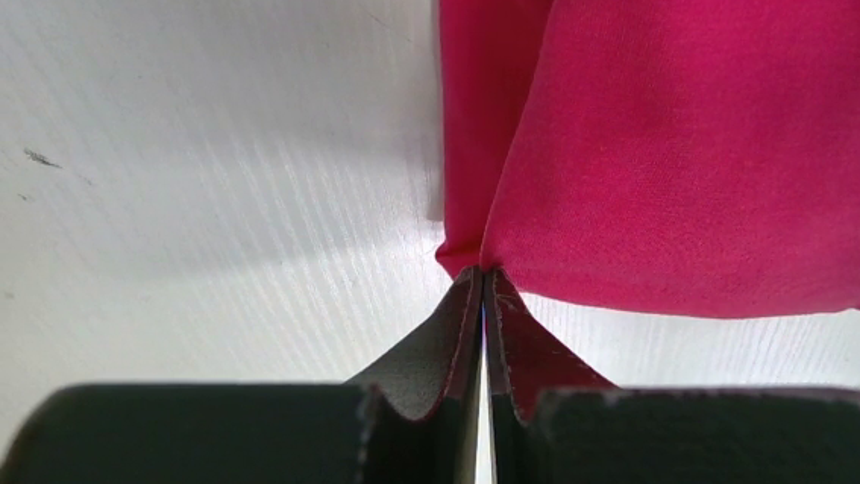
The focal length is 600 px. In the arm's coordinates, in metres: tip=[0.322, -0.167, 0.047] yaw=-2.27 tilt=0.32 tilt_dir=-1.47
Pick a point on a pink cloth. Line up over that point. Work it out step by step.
Pink cloth: pixel (706, 38)
Where the gripper would land: (470, 236)
Offset right in the image ≈ 0.044 m
Offset up in the image ≈ 0.061 m
Image right, in the arm's axes = (cos(yaw), sin(yaw)) = (cos(-2.27), sin(-2.27)) = (-0.644, -0.765)
Image up, in the arm's axes = (-sin(yaw), cos(yaw)) = (0.765, -0.644)
Move = offset right × image right + offset up × image up = 0.044 × (-0.644, -0.765) + 0.061 × (0.765, -0.644) = (0.018, -0.073) m
Goal = tip + move = (0.322, -0.167) + (0.018, -0.073) = (0.340, -0.240) m
Distance to move = √(0.018² + (-0.073)²) = 0.075 m
Lined up to begin with (within 0.02 m)? 0.075 ≥ 0.02, so no
